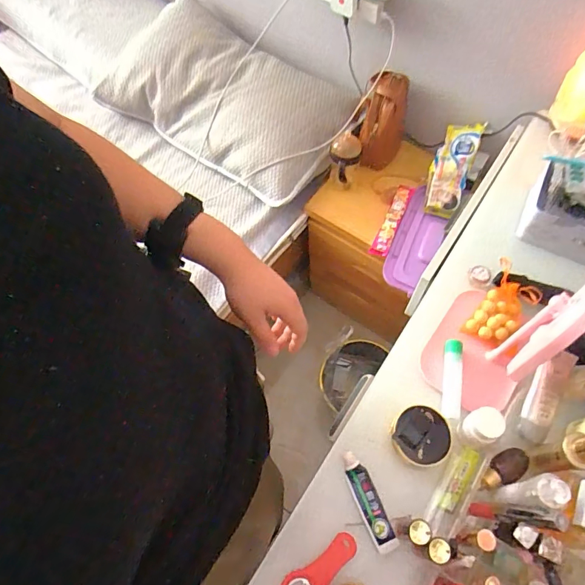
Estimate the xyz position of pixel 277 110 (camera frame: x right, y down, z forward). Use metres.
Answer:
(-0.034, -0.435, 1.001)

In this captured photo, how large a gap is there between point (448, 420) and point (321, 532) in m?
0.207

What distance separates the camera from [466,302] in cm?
61.6

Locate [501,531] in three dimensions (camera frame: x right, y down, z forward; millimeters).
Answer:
(227, 259, 442)

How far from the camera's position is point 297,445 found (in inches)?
49.31

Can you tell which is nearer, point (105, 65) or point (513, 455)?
point (513, 455)

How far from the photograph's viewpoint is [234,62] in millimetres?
1086

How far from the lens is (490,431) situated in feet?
1.551

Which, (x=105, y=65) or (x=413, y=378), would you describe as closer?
(x=413, y=378)

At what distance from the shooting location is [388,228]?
3.195 feet

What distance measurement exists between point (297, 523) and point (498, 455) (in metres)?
0.257

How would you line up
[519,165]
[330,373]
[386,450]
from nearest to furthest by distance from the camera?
[386,450]
[519,165]
[330,373]

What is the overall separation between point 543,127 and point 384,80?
1.222 ft

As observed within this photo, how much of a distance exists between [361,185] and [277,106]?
0.276 metres

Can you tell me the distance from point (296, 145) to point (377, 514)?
0.789 meters

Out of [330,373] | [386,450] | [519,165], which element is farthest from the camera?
[330,373]

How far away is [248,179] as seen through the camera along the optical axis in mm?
1050

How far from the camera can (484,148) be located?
0.987 m

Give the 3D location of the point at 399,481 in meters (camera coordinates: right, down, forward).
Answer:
(0.139, 0.243, 0.536)

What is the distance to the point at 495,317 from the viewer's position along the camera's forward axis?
1.913ft

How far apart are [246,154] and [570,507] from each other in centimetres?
92.6

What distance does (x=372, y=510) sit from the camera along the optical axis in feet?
1.631

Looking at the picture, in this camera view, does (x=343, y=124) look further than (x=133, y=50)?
No
